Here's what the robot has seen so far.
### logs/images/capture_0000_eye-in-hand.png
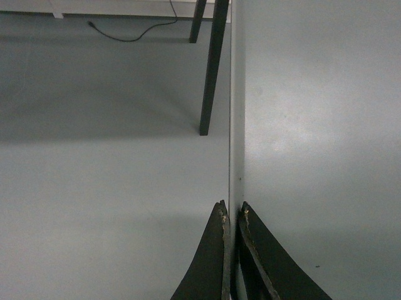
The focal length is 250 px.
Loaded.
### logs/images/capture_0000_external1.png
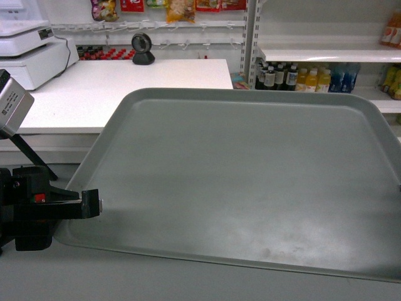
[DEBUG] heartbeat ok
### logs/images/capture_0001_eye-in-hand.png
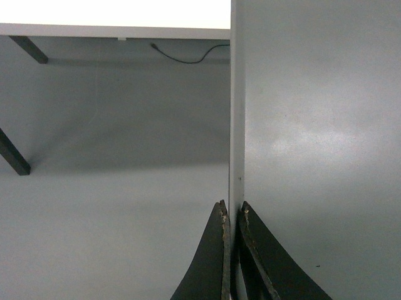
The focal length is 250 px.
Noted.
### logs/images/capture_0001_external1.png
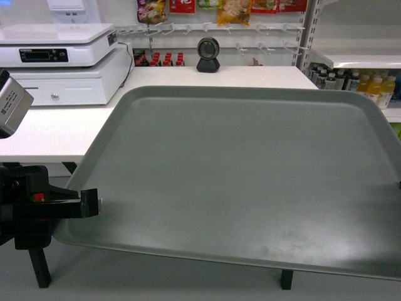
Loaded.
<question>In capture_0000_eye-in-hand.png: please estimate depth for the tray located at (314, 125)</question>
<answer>11cm.</answer>
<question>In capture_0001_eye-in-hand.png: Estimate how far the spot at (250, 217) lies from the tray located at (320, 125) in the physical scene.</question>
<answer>6cm.</answer>
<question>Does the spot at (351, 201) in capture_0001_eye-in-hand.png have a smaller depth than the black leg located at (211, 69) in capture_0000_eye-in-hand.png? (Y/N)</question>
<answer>Y.</answer>
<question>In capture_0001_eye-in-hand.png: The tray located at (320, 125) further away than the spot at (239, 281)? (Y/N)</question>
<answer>Y.</answer>
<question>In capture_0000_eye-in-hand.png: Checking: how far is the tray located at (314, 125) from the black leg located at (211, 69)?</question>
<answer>78cm.</answer>
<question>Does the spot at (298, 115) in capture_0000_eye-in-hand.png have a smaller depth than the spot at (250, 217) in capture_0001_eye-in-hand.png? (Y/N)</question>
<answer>N.</answer>
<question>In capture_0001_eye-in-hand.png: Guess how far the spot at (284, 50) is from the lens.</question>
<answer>12cm.</answer>
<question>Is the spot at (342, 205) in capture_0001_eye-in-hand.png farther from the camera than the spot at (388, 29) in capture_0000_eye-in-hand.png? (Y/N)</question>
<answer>N.</answer>
